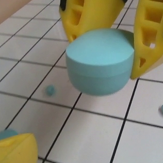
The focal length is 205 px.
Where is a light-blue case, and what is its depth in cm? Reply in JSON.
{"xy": [100, 61], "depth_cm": 10.8}
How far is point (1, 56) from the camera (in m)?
0.53
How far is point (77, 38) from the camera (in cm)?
13.4
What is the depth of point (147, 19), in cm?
12.1
